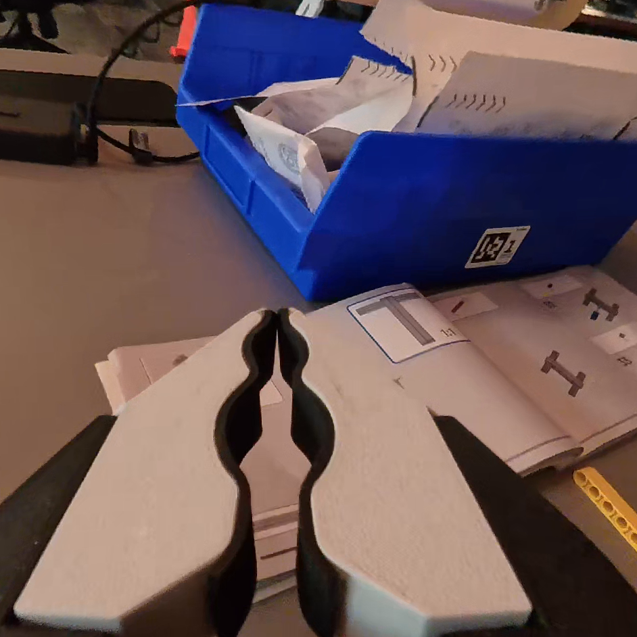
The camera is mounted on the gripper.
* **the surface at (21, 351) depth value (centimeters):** 23.5
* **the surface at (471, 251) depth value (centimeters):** 35.2
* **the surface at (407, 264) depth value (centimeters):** 33.0
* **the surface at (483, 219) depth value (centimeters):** 33.3
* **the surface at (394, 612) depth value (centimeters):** 6.3
